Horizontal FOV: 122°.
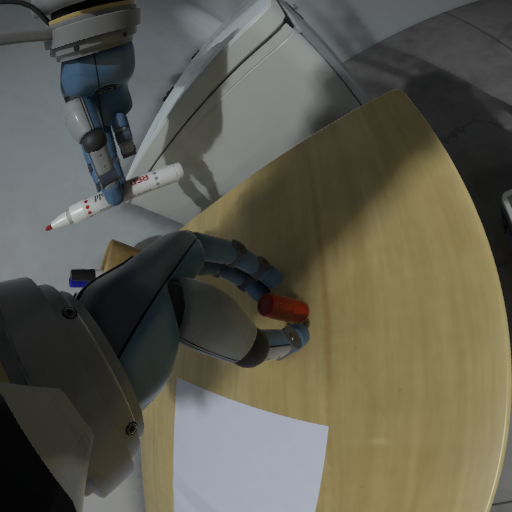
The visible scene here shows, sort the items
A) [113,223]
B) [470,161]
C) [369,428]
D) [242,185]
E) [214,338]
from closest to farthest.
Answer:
[214,338]
[369,428]
[242,185]
[113,223]
[470,161]

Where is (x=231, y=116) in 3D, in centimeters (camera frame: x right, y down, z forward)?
(-3.0, -17.0, 25.7)

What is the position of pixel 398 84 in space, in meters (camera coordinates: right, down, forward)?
(0.812, -0.978, 0.950)

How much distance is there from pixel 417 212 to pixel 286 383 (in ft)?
0.47

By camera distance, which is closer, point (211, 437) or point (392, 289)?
point (392, 289)

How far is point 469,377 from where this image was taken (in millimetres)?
73

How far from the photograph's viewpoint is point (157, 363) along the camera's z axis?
0.06 m

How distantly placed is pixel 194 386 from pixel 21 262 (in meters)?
0.35

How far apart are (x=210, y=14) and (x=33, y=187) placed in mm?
1726

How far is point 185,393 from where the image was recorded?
9.47 inches

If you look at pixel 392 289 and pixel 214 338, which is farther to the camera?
pixel 392 289

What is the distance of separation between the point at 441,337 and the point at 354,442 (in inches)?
3.06

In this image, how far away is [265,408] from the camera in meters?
0.16

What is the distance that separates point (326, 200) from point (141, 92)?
67.6cm

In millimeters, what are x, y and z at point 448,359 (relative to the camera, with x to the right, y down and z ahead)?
(96, 52, 85)

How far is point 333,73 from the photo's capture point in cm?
20.8

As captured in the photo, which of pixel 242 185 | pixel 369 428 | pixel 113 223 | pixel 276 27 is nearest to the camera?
pixel 369 428

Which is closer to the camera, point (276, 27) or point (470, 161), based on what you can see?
point (276, 27)

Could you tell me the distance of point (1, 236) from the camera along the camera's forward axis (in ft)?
0.79

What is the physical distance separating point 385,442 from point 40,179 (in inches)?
23.02

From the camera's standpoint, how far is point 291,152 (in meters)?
0.23

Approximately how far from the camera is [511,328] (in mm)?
408

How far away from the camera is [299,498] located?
4.11 inches
